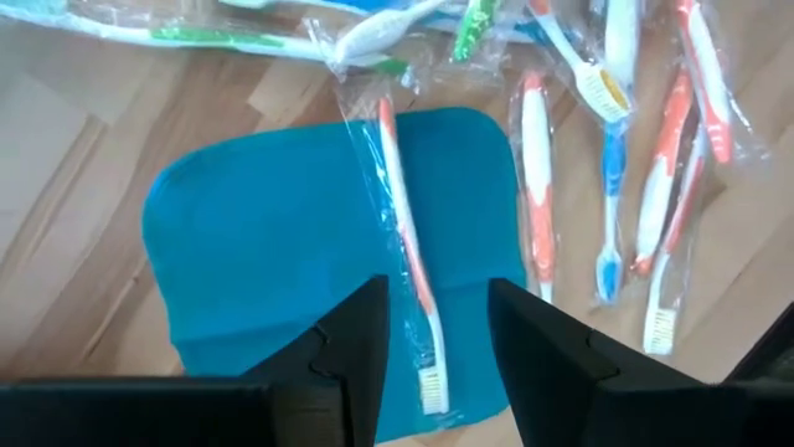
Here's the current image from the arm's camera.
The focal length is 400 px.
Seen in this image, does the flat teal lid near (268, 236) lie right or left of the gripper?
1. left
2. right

1

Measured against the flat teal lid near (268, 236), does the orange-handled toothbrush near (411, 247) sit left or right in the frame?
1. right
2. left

1

